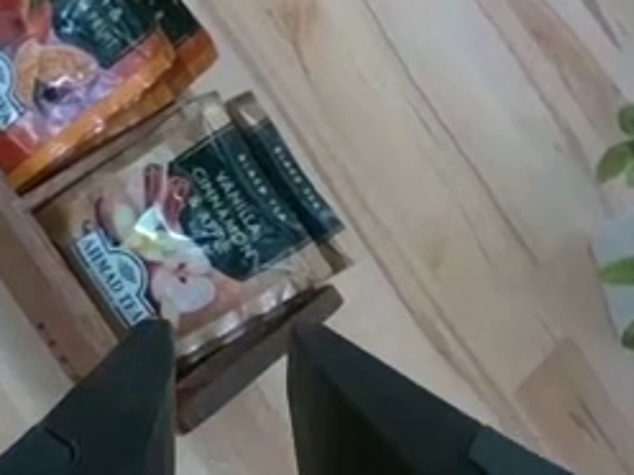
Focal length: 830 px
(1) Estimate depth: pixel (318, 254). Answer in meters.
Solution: ~0.258 meters
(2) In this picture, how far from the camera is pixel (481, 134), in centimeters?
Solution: ~40.5 centimeters
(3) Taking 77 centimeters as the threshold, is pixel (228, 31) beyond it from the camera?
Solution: no
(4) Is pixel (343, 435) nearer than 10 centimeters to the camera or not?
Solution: yes
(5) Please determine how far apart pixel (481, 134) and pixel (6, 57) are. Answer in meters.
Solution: ~0.233 meters
